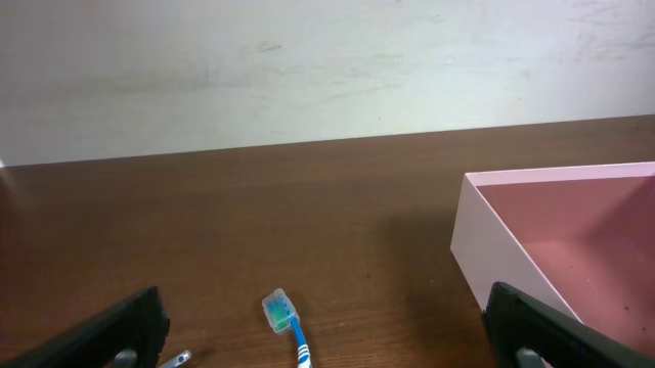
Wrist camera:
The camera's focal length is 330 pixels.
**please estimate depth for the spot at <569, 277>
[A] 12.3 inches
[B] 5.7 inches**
A

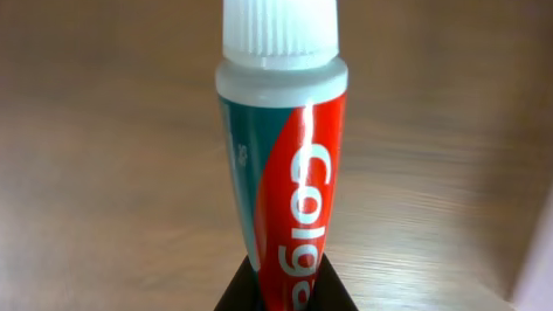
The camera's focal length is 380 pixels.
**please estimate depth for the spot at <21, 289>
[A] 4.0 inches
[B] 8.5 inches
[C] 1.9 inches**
B

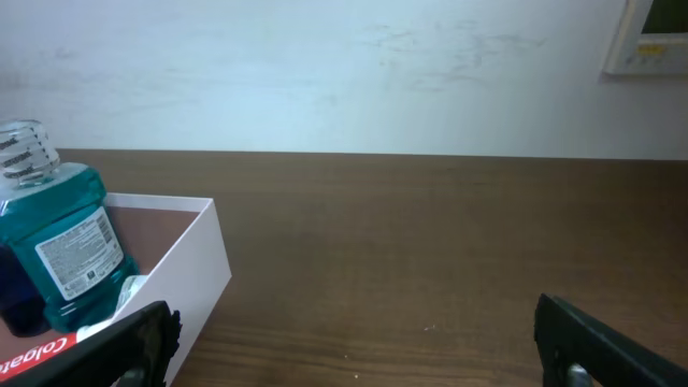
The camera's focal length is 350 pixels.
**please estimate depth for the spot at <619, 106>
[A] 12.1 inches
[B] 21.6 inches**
B

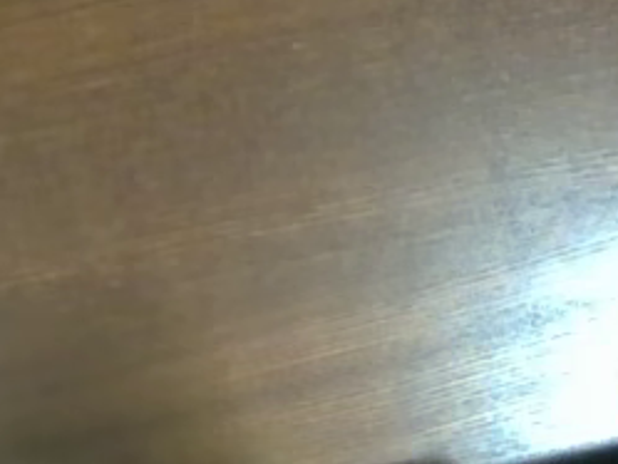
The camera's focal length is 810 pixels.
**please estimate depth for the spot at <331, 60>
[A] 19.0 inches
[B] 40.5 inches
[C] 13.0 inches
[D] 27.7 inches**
C

